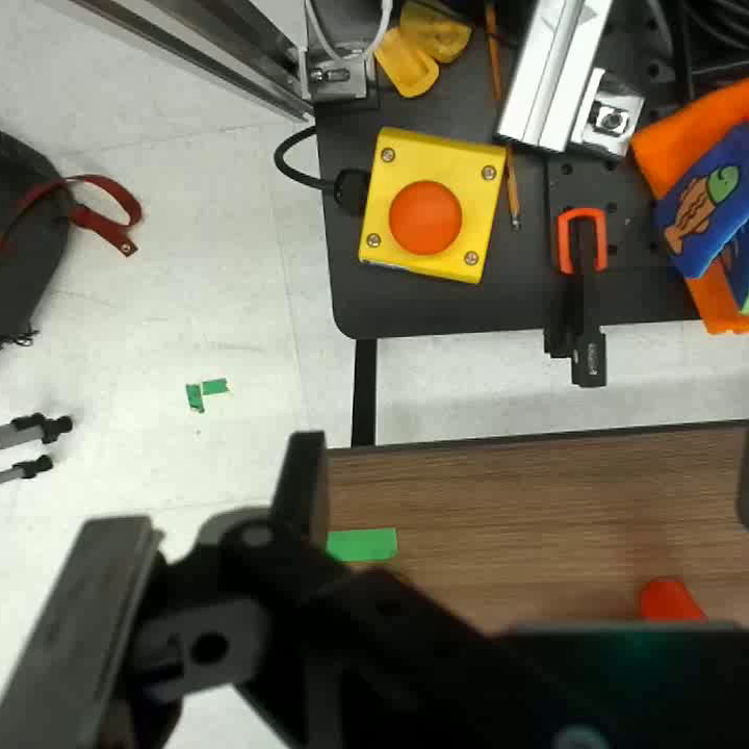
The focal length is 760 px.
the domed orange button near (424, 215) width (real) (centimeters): 3.9
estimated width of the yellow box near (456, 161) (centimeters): 7.2
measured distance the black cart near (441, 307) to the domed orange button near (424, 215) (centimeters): 11.6
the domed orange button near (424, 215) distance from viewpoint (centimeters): 40.1
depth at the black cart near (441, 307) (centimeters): 50.9
